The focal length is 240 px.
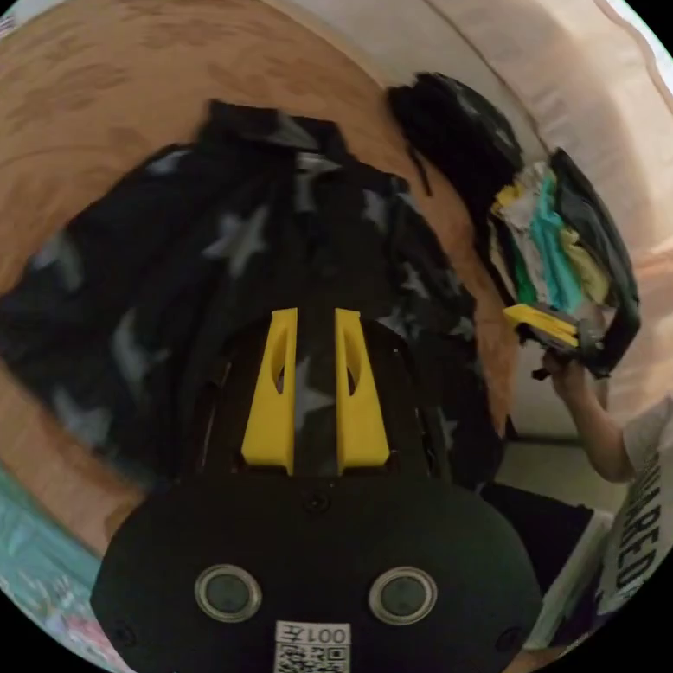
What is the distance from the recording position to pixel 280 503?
4.9 cm

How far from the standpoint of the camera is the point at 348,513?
0.048 m

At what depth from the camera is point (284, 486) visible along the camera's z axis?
0.052 meters

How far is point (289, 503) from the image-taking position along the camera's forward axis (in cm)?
4.9

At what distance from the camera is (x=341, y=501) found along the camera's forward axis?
0.050 metres
